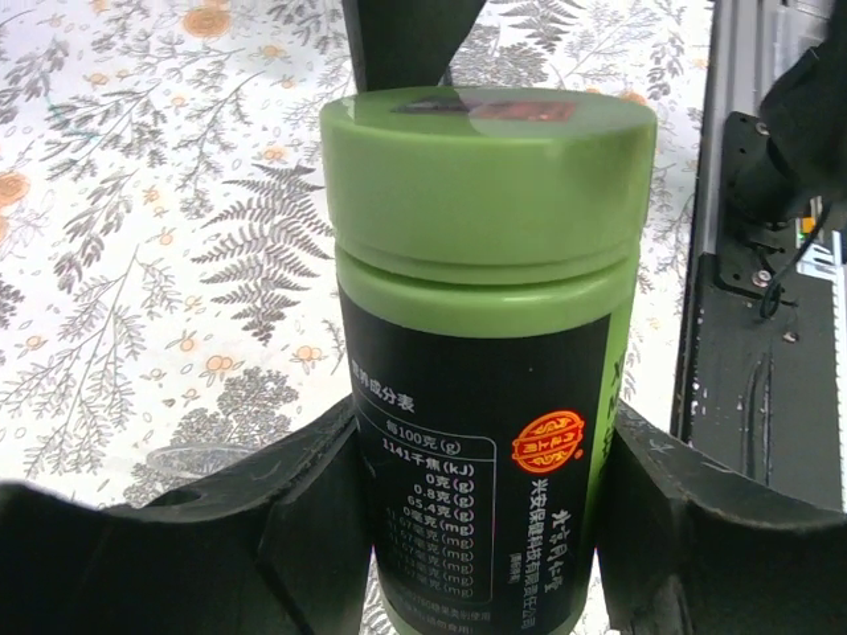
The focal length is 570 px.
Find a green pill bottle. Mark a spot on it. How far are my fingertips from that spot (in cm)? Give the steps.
Where the fingertips would meet: pixel (485, 395), depth ≈ 14.9 cm
Green pill bottle: pixel (489, 179), depth ≈ 7.6 cm
Ahead = object depth - fingertip depth = 7.6 - 14.9 = -7.3 cm
Right of the fingertips ≈ 0.2 cm
Down from the fingertips ≈ -3.8 cm
Distance = sqrt(ahead^2 + right^2 + down^2) = sqrt((-7.3)^2 + 0.2^2 + (-3.8)^2) = 8.2 cm
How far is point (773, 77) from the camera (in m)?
0.595
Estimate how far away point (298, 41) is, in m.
0.518
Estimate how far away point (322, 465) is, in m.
0.091
